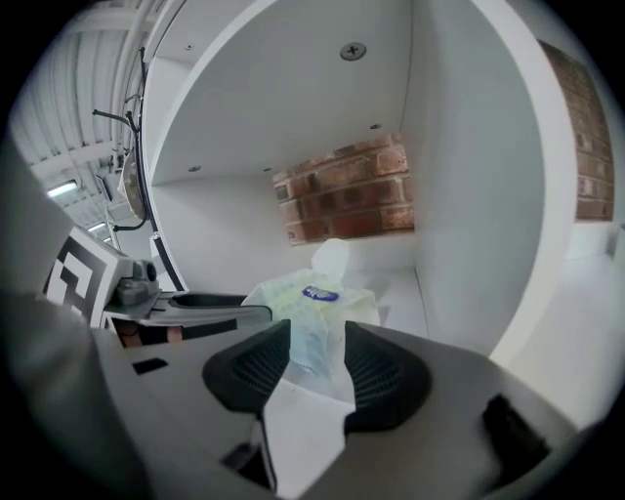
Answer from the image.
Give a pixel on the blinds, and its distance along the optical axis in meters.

I can't spot any blinds.

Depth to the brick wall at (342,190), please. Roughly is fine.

I'd say 0.33 m.

